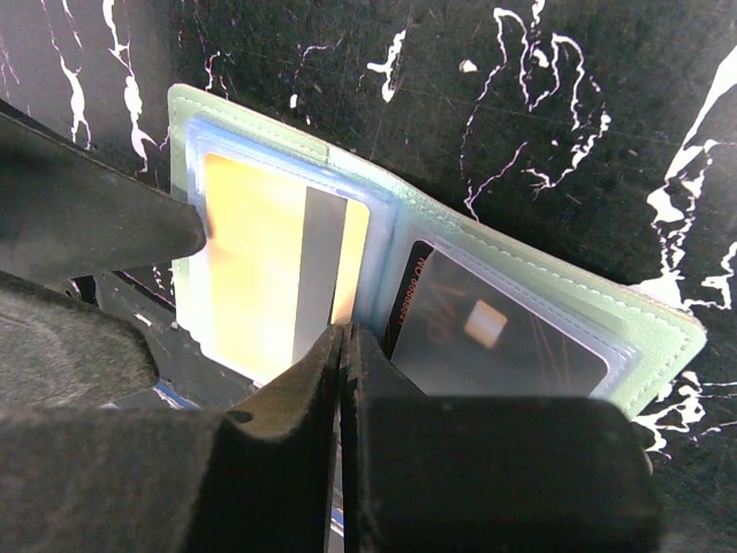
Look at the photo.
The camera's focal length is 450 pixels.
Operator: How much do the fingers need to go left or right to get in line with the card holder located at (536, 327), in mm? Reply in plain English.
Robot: 50 mm right or so.
